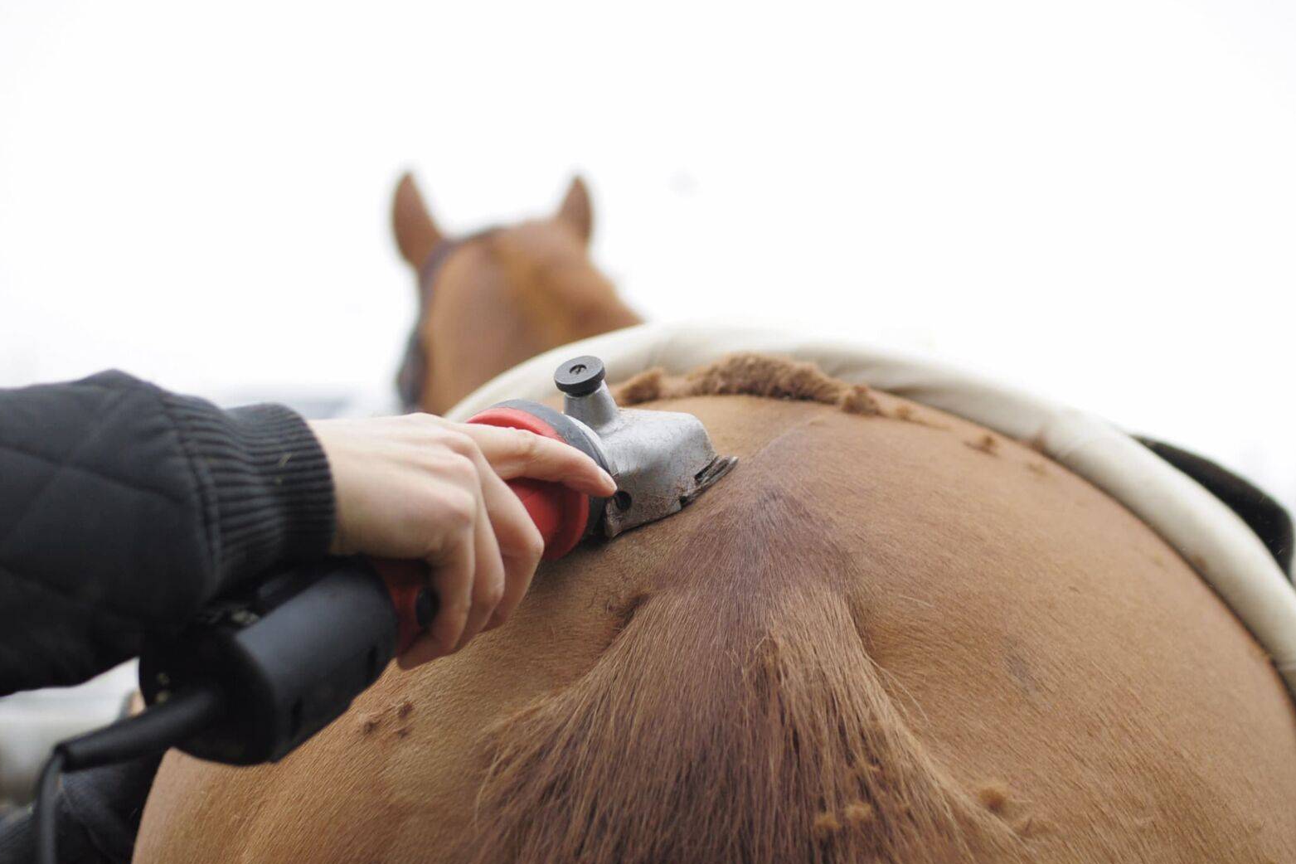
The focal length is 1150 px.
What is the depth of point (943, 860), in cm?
46.1
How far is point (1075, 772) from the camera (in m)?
0.512
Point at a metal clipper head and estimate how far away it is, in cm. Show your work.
Location: (640, 448)
Edge pixels: (560, 366), (688, 502)
Size in pixels = √((688 - 560)² + (502 - 366)²) = 187 px
Physical size ≈ 9.2 cm
Depth = focal length · physical size / size in pixels = 1150 · 9.2 / 187 = 56.6 cm
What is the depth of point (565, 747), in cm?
49.1
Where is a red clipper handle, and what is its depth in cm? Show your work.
Location: (532, 497)
Edge pixels: (395, 618), (560, 440)
Size in pixels = √((560 - 395)² + (618 - 440)²) = 243 px
Physical size ≈ 10.9 cm
Depth = focal length · physical size / size in pixels = 1150 · 10.9 / 243 = 51.6 cm
